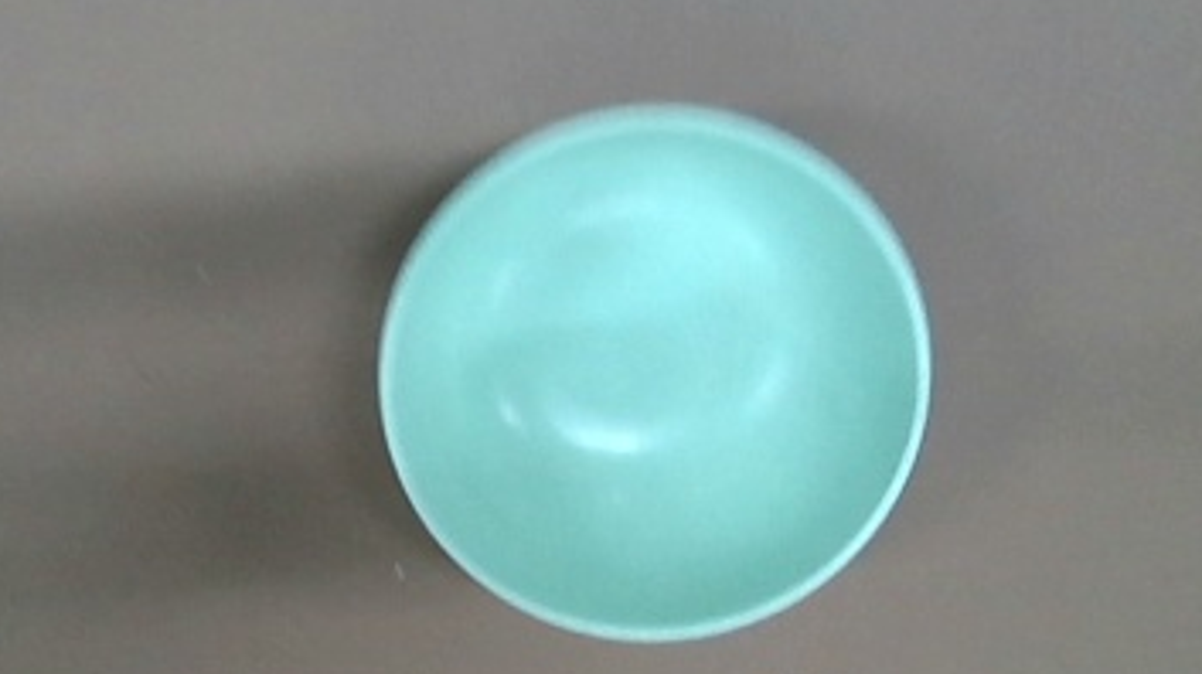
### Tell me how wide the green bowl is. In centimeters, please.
13.9

